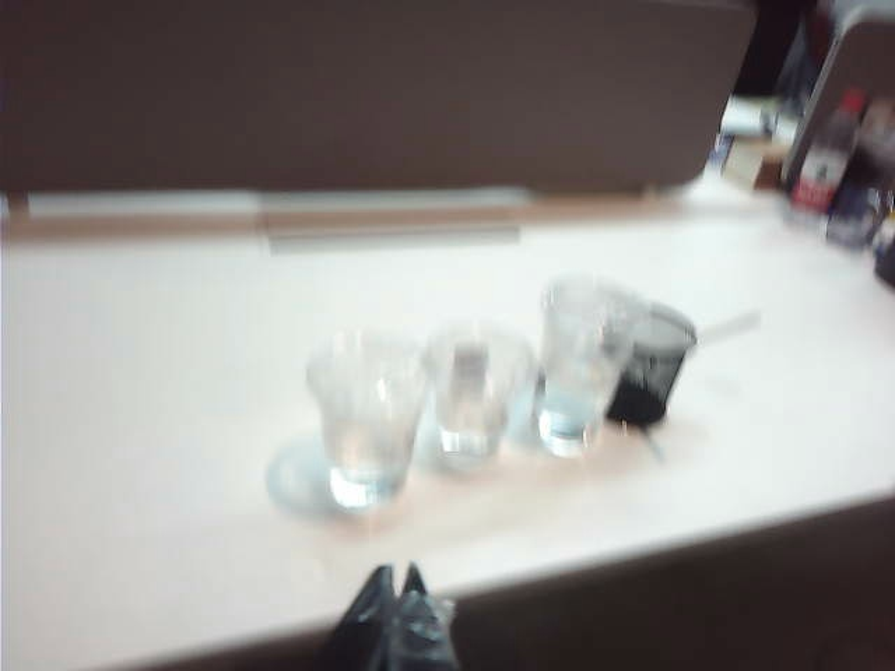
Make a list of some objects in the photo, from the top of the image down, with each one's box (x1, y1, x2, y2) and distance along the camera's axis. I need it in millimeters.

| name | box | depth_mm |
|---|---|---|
| dark gray partition panel | [0, 0, 754, 192] | 807 |
| dark gray partition panel | [785, 11, 895, 186] | 1126 |
| plastic bottle | [790, 89, 866, 219] | 1081 |
| clear plastic cup | [533, 275, 649, 457] | 523 |
| black cup | [607, 303, 696, 428] | 601 |
| clear plastic cup | [425, 323, 536, 468] | 517 |
| clear plastic cup | [306, 331, 427, 509] | 453 |

